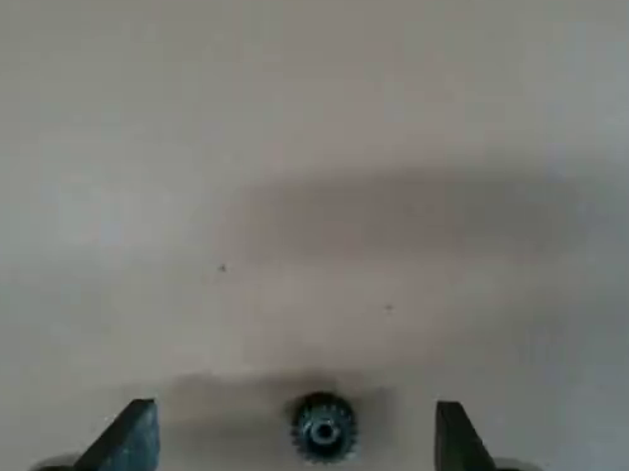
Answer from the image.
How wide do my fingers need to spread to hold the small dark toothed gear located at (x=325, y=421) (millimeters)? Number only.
21

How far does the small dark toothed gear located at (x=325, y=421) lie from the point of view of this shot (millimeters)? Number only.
162

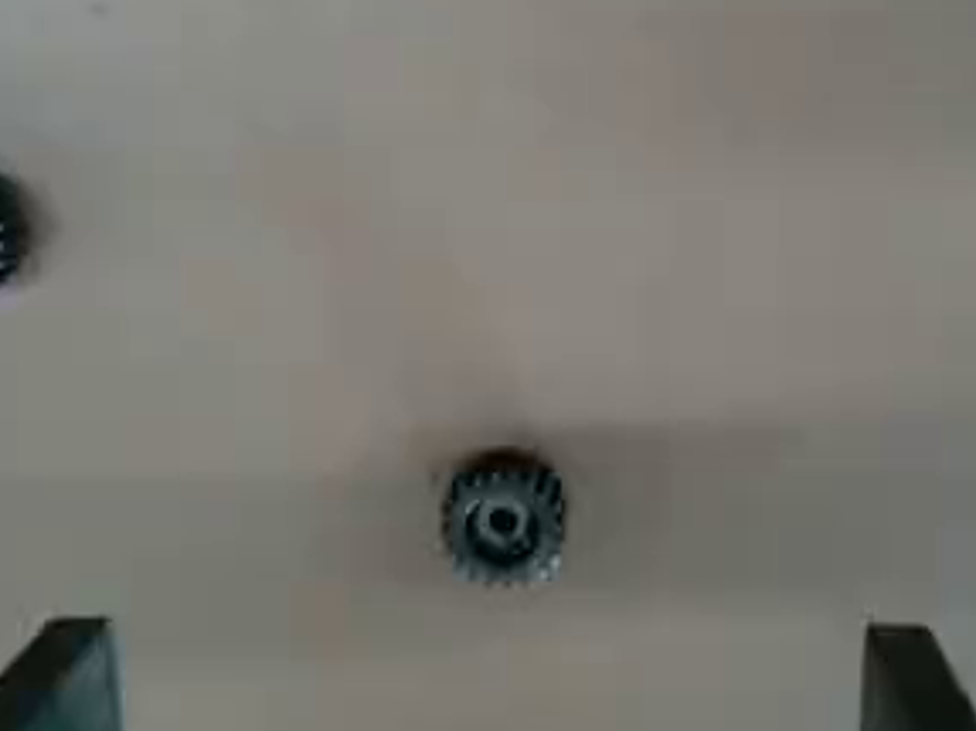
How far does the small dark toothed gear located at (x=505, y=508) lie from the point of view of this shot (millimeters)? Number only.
230

